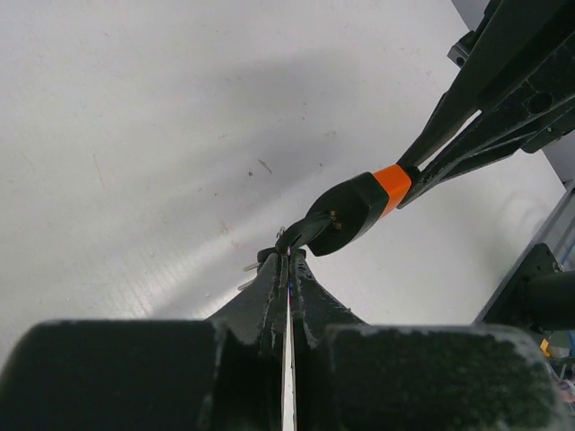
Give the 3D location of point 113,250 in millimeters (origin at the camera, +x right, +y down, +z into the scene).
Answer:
(-108, 19, 217)

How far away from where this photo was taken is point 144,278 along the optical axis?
0.725 ft

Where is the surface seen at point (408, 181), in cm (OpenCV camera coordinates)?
(6.0, -1.8, 17.4)

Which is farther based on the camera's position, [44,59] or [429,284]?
[429,284]

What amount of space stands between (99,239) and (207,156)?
97 millimetres

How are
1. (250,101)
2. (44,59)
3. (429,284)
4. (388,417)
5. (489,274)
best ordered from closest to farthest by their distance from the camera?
(388,417) < (44,59) < (250,101) < (429,284) < (489,274)

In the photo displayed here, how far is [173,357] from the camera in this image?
0.105 feet

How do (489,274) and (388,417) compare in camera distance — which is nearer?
(388,417)

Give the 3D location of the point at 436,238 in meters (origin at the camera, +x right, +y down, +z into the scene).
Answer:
(0.156, 0.020, 0.369)

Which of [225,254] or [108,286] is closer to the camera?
[108,286]

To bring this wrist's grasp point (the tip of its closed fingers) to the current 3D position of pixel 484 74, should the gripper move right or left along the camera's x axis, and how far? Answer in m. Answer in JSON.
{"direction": "right", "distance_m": 0.086}

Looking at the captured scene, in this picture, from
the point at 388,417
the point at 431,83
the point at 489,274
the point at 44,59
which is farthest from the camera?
the point at 431,83

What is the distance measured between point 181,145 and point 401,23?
37.3 cm

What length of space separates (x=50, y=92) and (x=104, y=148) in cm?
4.8

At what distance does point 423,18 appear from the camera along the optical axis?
503 mm

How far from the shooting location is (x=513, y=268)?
1.385 feet

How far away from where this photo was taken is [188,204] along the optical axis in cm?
25.0

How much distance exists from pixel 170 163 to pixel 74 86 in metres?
0.080

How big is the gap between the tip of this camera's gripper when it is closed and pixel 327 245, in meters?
0.020

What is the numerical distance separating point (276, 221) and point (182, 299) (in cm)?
9.3

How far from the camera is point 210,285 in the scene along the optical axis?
0.786ft

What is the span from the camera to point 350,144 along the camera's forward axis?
349 mm

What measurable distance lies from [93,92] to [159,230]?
106mm

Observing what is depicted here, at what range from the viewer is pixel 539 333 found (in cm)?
39.3

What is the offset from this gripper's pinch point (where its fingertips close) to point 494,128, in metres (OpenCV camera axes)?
(0.094, -0.059, 0.010)

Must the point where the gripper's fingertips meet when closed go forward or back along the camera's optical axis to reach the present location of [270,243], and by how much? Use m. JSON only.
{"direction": "forward", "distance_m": 0.123}

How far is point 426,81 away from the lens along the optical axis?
0.453 meters
